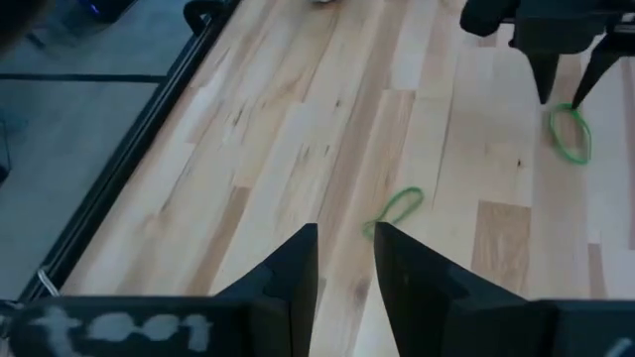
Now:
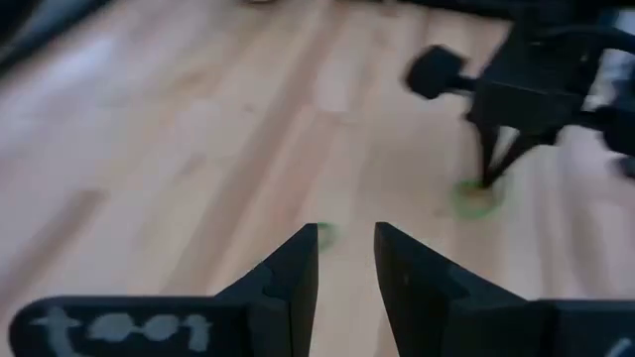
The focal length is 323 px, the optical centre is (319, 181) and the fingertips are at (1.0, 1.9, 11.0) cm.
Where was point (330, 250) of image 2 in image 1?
[421, 210]
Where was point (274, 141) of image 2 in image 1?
[363, 127]
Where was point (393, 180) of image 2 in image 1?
[472, 141]
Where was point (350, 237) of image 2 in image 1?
[436, 198]
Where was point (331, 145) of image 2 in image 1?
[412, 120]
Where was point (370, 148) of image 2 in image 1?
[448, 114]
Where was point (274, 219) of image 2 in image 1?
[373, 191]
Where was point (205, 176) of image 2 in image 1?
[315, 165]
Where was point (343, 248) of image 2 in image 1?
[431, 208]
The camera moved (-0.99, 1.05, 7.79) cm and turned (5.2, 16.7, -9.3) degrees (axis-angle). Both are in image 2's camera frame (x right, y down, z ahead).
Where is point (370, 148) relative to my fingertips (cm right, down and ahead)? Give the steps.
Same point in image 1: (448, 114)
Lens distortion: small
Without the rotation = (448, 114) rotated by (-5.2, -16.7, 9.3) degrees = (353, 160)
Disparity in x = 353 - 370 = -17 px
Pixels from centre = 353 - 319 = 34 px
Depth = (focal length · move right - pixels from centre · move ahead) / disparity = (323 · (-0.99) - 34 · 7.79) / (-17) = (-319.77 - 264.86) / (-17) = -584.63 / (-17) = 34.4 cm
Right of the camera = (x - centre x) · depth / focal length = (370 - 319) · 34.4 / 323 = 5.4 cm
Down from the camera = (y - centre y) · depth / focal length = (148 - 181) · 34.4 / 323 = -3.5 cm
Offset = (right, down, depth) - fingertips = (5.4, -3.5, 34.4) - (1.0, 1.9, 11.0) = (4.4, -5.4, 23.4) cm
Would closing now pinch that exact spot? no
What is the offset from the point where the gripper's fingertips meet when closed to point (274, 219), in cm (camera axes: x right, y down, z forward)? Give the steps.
Same point in image 1: (373, 191)
Lens distortion: small
Without the rotation = (373, 191) rotated by (-5.2, -16.7, 9.3) degrees = (274, 221)
Disparity in y = 221 - 219 = 2 px, too small to triangulate
Estimated depth ≈ 29.6 cm
Right of the camera = (x - centre x) · depth / focal length = (274 - 319) · 29.6 / 323 = -4.1 cm
Down from the camera = (y - centre y) · depth / focal length = (219 - 181) · 29.6 / 323 = 3.5 cm
Offset = (right, down, depth) - fingertips = (-4.1, 3.5, 29.6) - (1.0, 1.9, 11.0) = (-5.1, 1.6, 18.6) cm
Would closing now pinch that exact spot? no
